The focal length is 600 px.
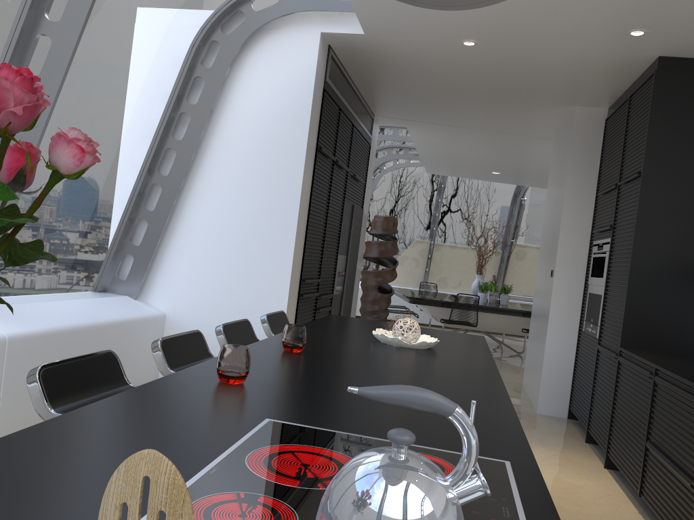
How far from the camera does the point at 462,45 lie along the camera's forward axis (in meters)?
4.44

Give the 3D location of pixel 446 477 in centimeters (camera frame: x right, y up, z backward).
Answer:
(15, -32, -88)

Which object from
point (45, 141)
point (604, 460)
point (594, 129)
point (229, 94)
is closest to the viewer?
point (45, 141)

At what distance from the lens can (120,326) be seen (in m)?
4.12

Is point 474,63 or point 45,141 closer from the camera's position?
point 45,141

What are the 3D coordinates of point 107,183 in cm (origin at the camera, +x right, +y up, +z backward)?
(-171, 54, -428)

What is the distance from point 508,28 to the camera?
4.03 metres

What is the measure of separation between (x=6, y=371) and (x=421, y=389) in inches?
117

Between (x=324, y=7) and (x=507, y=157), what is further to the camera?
(x=507, y=157)

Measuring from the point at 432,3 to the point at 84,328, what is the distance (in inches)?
121

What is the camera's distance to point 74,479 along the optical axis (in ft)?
3.16

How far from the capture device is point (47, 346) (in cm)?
342

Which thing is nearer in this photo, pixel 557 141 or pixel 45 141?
pixel 45 141

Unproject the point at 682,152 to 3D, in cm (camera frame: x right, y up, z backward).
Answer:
(231, 74, -413)

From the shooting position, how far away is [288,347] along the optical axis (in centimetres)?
236

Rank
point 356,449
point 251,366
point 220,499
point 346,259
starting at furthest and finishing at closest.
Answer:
point 346,259, point 251,366, point 356,449, point 220,499

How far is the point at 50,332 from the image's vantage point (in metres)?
3.44

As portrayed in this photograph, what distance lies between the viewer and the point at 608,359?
4.44 metres

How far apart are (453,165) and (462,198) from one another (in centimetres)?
261

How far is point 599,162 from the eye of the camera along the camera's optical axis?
5.57 metres

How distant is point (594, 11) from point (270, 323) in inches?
107

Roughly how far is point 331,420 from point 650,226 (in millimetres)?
3491

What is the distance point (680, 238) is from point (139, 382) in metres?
3.99
